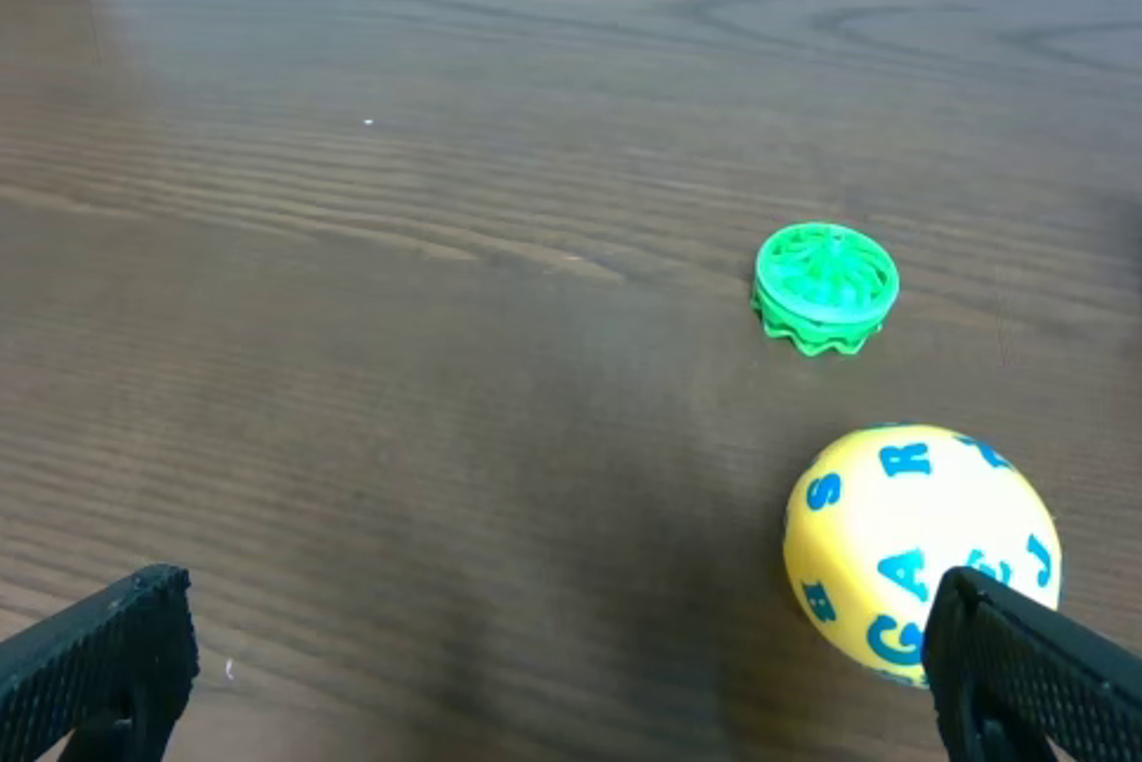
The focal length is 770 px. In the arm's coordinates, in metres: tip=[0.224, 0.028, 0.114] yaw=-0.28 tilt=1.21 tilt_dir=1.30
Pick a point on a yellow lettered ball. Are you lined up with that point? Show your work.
Yellow lettered ball: at (911, 503)
Where the gripper would land if lowered vertically: below the picture
Gap right in the picture ≈ 0.085 m
Gap up in the picture ≈ 0.053 m
Picture right, in the arm's axes = (cos(yaw), sin(yaw)) = (cos(-0.28), sin(-0.28)) = (0.961, -0.276)
Picture up, in the arm's axes = (-sin(yaw), cos(yaw)) = (0.276, 0.961)
Move = gap right × picture right + gap up × picture up = 0.085 × (0.961, -0.276) + 0.053 × (0.276, 0.961) = (0.096, 0.027) m
Goal = tip + move = (0.224, 0.028) + (0.096, 0.027) = (0.320, 0.055) m
Distance to move = √(0.096² + 0.027²) = 0.100 m
Lined up (within 0.02 m)? 0.100 ≥ 0.02, so no
